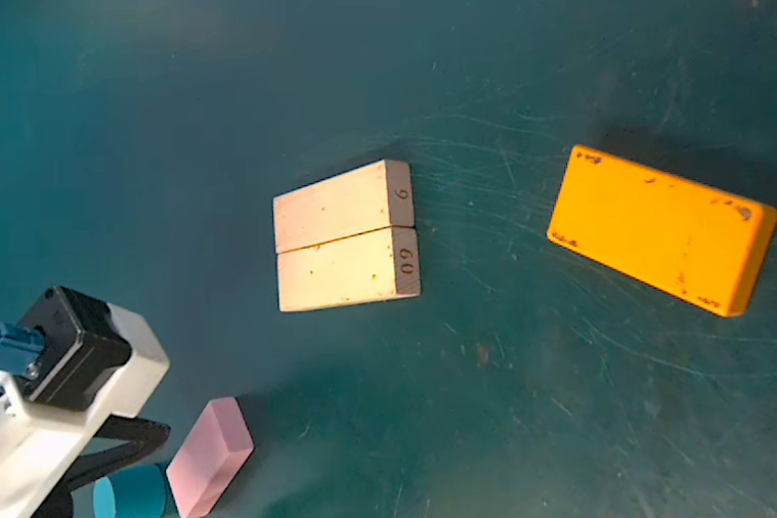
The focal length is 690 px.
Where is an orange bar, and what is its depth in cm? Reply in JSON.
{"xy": [677, 233], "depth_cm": 18.5}
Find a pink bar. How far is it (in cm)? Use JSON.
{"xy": [212, 455], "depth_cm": 34.1}
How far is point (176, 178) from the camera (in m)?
0.409
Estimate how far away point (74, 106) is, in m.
0.527
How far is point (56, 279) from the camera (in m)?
0.538
